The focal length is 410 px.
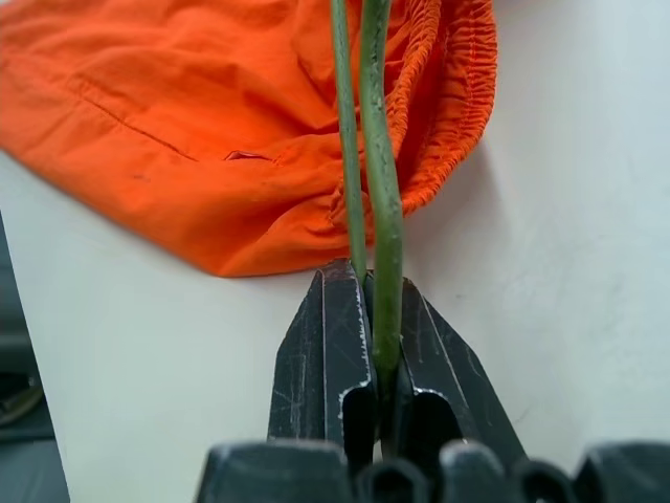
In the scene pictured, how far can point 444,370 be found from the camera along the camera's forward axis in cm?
6.1

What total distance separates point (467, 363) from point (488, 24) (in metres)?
0.093

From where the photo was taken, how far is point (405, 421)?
0.061 m

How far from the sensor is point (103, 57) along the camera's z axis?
0.209 meters

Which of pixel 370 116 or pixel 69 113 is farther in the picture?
pixel 69 113

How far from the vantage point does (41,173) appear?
199 millimetres

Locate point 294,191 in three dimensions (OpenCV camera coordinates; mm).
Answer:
(-12, -20, 141)

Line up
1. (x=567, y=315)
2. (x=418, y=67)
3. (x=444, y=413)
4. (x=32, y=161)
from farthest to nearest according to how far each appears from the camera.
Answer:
(x=32, y=161) > (x=567, y=315) > (x=418, y=67) > (x=444, y=413)

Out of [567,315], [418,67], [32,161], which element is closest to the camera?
[418,67]

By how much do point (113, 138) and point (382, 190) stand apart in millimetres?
176

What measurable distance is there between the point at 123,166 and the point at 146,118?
2.7 centimetres

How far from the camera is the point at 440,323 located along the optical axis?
0.070 m

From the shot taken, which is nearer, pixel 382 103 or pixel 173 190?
pixel 382 103

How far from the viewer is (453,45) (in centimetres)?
11.2

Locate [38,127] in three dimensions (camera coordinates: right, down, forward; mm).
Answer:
(-146, -61, 204)

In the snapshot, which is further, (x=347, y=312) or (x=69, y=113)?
(x=69, y=113)

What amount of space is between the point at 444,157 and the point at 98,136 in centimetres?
16.5

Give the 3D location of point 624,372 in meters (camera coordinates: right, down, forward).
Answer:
(0.099, 0.041, 0.137)

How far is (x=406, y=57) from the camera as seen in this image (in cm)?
11.0

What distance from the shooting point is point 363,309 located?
0.230ft

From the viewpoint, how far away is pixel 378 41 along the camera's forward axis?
0.064 metres

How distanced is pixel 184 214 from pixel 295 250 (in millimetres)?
50

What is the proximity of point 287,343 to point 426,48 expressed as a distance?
86 mm
